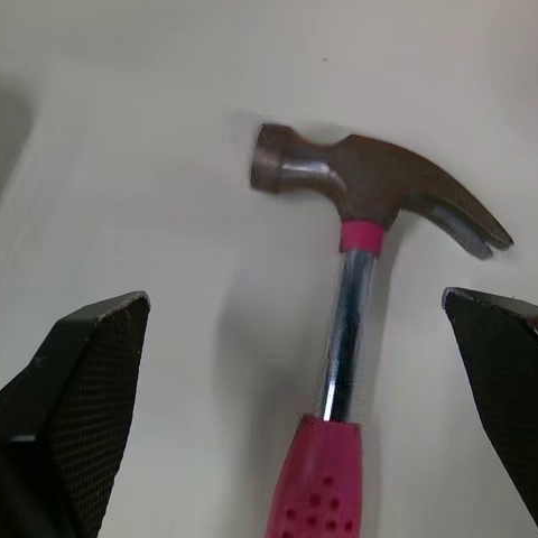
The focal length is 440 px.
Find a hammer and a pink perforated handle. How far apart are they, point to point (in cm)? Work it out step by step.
Hammer: at (373, 178), depth ≈ 11.8 cm
Pink perforated handle: at (318, 490), depth ≈ 10.1 cm
Gap in the image plane ≈ 7.8 cm
Depth gap = 11.8 - 10.1 = 1.7 cm
Straight-line distance = sqrt(gap in the image plane^2 + depth gap^2) = sqrt(7.8^2 + 1.7^2) = 8.0 cm
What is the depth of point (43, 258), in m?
0.125
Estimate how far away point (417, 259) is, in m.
0.121
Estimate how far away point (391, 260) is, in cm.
12.1
